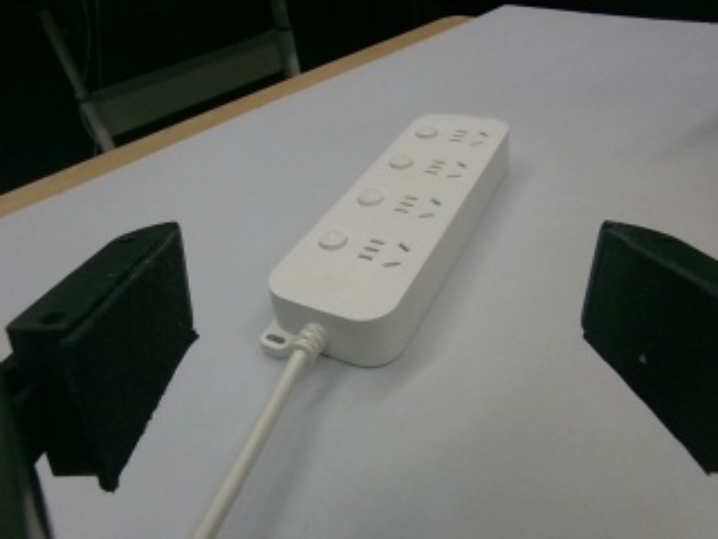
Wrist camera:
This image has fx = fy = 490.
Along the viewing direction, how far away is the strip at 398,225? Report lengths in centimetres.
26.1

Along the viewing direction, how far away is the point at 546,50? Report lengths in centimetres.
53.4

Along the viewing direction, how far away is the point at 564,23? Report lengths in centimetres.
60.4

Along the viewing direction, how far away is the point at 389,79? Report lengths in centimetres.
52.4

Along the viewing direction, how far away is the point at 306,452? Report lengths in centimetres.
19.7

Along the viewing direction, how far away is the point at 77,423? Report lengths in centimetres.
6.9

